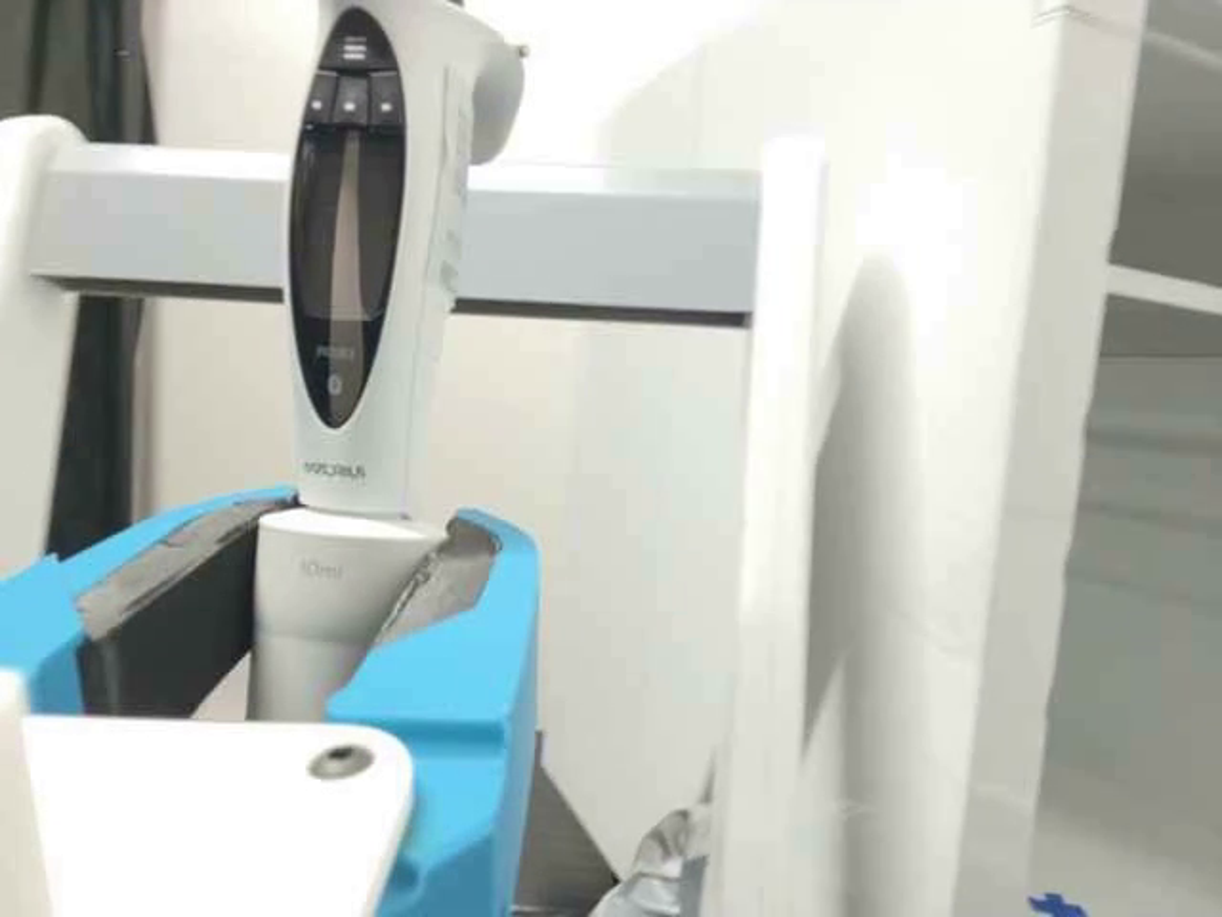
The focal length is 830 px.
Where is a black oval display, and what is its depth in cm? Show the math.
Pixel: (350, 167)
Edge pixels: (290, 213), (398, 223)
Span in the image = √((398 - 290)² + (223 - 213)²) = 108 px
True span ≈ 1.5 cm
Depth = focal length · true span / span in the image = 830 · 1.5 / 108 = 11.5 cm
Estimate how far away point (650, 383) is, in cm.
44.4
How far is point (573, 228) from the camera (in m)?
0.27
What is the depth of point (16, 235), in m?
0.29
